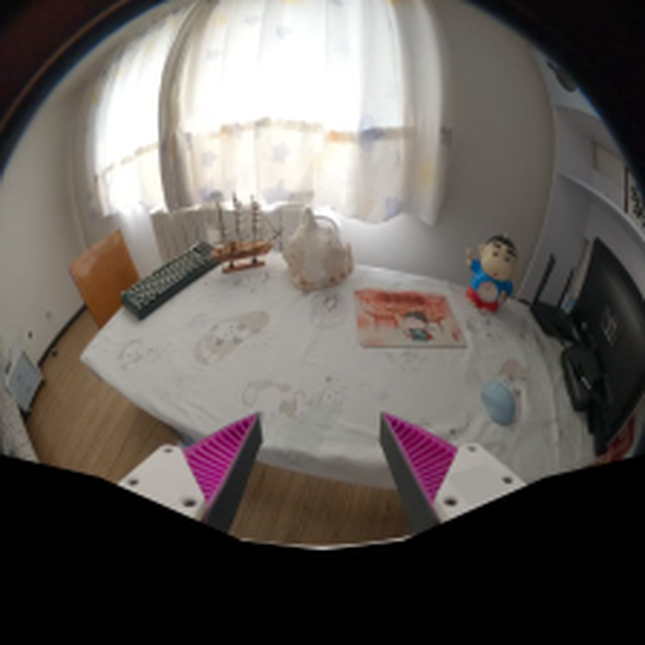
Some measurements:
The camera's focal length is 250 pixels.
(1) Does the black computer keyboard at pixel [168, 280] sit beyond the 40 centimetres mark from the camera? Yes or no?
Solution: yes
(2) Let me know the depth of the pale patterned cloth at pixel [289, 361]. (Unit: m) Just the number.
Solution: 0.479
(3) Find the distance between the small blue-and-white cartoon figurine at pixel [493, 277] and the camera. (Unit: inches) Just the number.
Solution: 21.2
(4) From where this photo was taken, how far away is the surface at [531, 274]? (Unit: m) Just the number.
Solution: 0.751
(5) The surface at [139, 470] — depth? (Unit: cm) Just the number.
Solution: 6.7
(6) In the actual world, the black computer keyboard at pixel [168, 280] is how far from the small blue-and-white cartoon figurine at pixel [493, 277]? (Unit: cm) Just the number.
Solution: 87.9
